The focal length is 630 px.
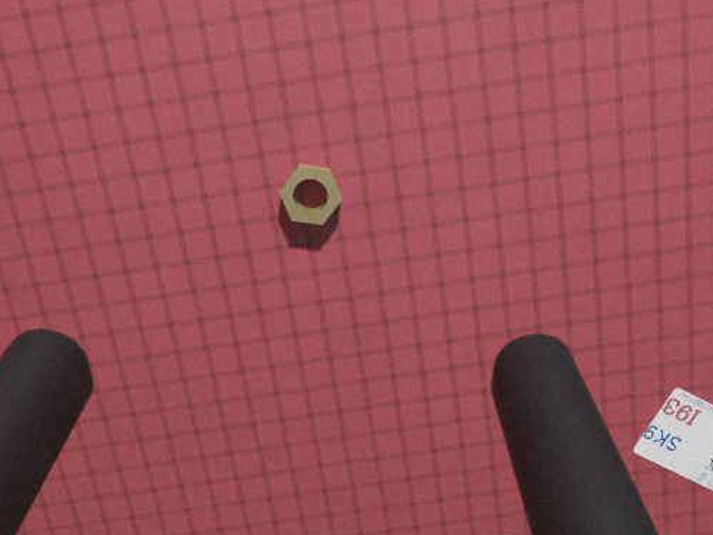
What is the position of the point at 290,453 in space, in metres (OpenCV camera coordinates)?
(-0.045, 0.127, 0.432)

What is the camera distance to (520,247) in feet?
1.290

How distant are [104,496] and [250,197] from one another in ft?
0.780

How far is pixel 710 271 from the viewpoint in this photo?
1.309 ft

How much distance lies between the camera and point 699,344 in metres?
0.413

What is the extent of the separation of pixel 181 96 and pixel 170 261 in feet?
0.333

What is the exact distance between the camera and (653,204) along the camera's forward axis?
0.387m

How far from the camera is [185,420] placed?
424mm

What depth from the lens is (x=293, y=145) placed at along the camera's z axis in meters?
0.375

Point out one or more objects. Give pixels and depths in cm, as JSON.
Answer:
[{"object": "card", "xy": [705, 443], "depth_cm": 43.2}, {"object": "nut", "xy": [303, 211], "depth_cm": 37.0}]

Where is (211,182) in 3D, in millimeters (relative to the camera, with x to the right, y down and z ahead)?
(-88, -52, 380)

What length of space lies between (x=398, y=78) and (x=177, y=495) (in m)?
0.317

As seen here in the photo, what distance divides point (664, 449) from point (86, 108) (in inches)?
17.12

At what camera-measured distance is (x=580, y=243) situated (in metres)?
0.393

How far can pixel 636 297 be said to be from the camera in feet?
1.323
